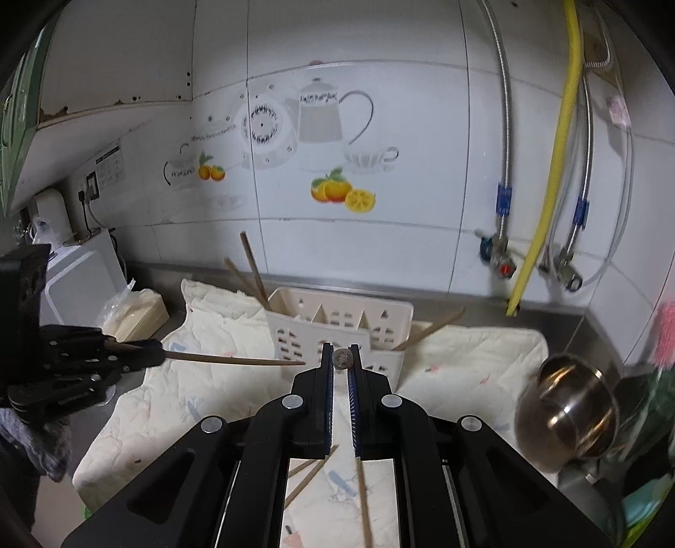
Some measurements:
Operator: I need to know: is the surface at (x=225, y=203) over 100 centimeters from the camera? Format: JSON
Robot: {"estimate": false}
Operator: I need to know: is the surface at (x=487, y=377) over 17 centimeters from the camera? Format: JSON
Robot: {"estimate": true}
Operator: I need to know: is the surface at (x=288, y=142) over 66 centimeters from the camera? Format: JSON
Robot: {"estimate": false}
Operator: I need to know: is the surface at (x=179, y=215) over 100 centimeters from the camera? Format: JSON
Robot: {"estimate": false}
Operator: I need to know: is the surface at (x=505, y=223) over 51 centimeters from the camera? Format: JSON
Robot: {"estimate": false}
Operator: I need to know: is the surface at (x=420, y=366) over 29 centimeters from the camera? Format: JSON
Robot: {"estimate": true}
